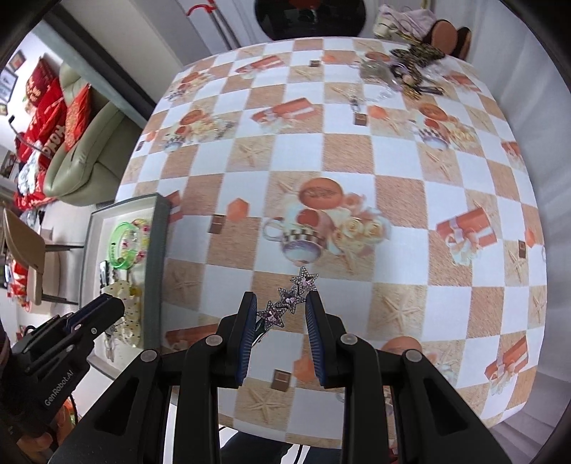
Pixel 313,212: less than 60 cm from camera?
Options: No | Yes
=> Yes
Does pixel 339,348 appear deeper in the image than pixel 356,247?
Options: No | Yes
=> No
what's the real distance pixel 311,223 to pixel 313,212
Options: 2.4 cm | 1.3 cm
=> 1.3 cm
So how far away from us is pixel 311,223 in this picture?
Options: 24.6 cm | 57.1 cm | 37.5 cm | 86.9 cm
=> 24.6 cm
Distance from camera to pixel 333,421: does it exceed 10 cm?
Options: No | Yes
=> Yes
What is the distance between the camera and pixel 346,341?
Options: 7.2 cm | 3.7 cm
=> 7.2 cm
How far do you reckon pixel 356,247 is from pixel 346,341?
Options: 16.9 cm | 11.6 cm
=> 16.9 cm
what depth is pixel 384,280 at
Options: 7.6 cm | 21.3 cm | 12.7 cm
=> 21.3 cm
